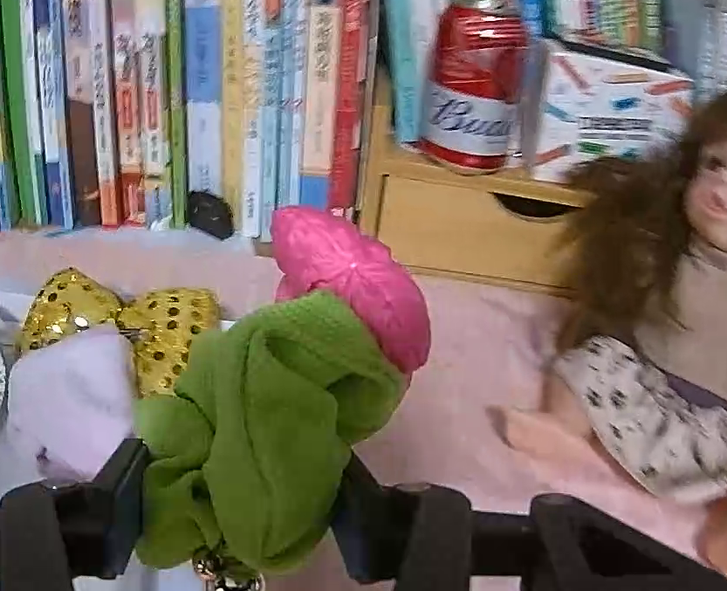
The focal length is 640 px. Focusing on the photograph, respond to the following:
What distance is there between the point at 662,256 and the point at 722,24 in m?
0.206

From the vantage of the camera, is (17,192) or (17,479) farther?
(17,192)

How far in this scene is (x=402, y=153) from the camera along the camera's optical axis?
1.515 feet

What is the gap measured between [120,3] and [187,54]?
0.064 meters

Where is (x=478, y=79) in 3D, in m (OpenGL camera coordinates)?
(0.080, 0.140, -0.411)

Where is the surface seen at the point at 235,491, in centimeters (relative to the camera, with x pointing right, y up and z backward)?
(-2.2, -3.5, -11.2)

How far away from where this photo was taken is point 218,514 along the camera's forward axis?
0.368 feet

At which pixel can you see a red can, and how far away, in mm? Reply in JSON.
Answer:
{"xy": [475, 83], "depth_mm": 412}

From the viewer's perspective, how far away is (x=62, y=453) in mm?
260

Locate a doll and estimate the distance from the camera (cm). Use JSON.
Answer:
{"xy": [713, 302], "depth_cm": 33.1}

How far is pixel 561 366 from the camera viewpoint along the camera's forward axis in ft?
1.236

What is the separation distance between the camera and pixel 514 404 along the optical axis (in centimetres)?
38.0

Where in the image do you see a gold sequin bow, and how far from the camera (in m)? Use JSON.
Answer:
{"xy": [120, 315], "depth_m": 0.336}

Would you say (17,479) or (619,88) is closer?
(17,479)

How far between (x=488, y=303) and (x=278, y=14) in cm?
25.5

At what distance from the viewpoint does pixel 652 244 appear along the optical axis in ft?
1.152

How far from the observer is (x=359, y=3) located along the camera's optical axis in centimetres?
39.9

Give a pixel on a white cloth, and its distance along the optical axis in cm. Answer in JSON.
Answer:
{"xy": [76, 398], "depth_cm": 27.5}

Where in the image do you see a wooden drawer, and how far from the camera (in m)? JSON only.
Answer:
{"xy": [471, 212], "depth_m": 0.471}

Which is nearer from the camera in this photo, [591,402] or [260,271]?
[591,402]

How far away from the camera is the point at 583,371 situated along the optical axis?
1.184 ft

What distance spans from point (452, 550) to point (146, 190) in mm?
475
